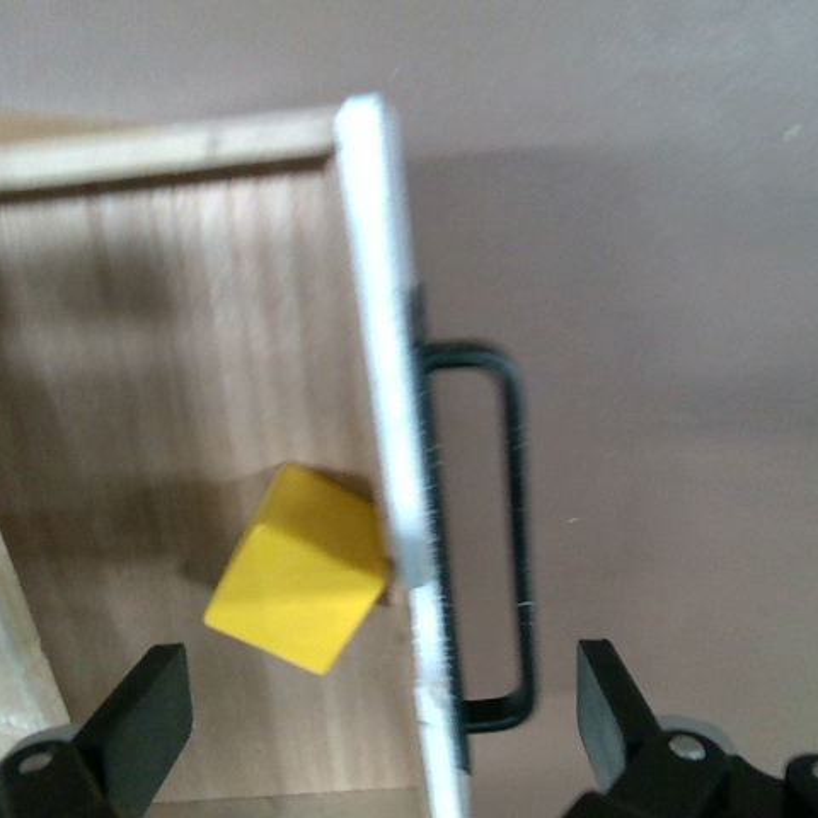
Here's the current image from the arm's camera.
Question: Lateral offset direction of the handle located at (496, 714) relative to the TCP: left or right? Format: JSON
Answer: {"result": "right"}

